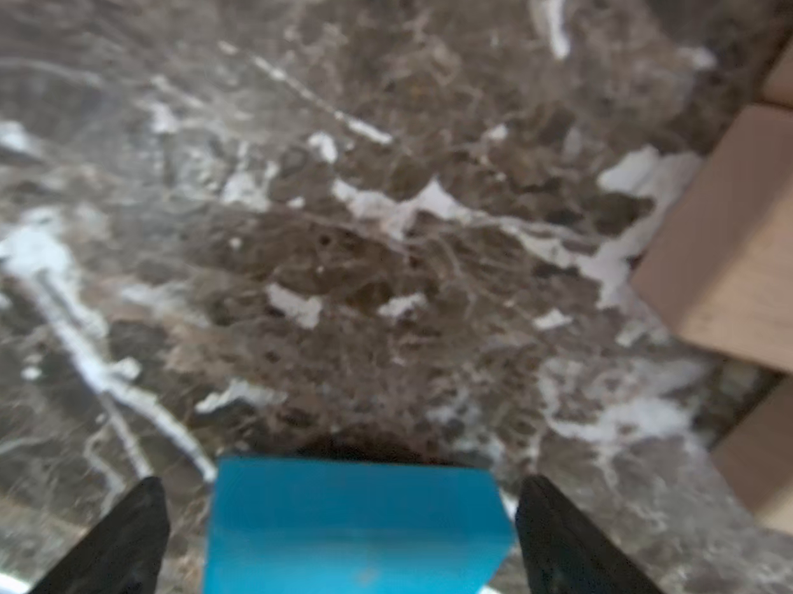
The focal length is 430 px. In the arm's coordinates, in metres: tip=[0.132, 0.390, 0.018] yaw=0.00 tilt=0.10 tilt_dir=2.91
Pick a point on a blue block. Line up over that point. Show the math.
Blue block: pixel (350, 536)
Spot straight below the gripper: (344, 503)
Offset right in the image ≈ 0.002 m
Offset up in the image ≈ 0.006 m, ignoring height (the point only appears below the landing spot because of the viewpoint)
Image right, in the arm's axes = (cos(yaw), sin(yaw)) = (cos(0.00), sin(0.00)) = (1.000, 0.000)
Image up, in the arm's axes = (-sin(yaw), cos(yaw)) = (0.000, 1.000)
Move = offset right · image right + offset up · image up = 0.002 · (1.000, 0.000) + 0.006 · (0.000, 1.000) = (0.002, 0.006) m
Target = tip + move = (0.132, 0.390) + (0.002, 0.006) = (0.134, 0.396) m
Length of the move = √(0.002² + 0.006²) = 0.006 m
Already lined up (within 0.02 m)? 0.006 < 0.02, so yes
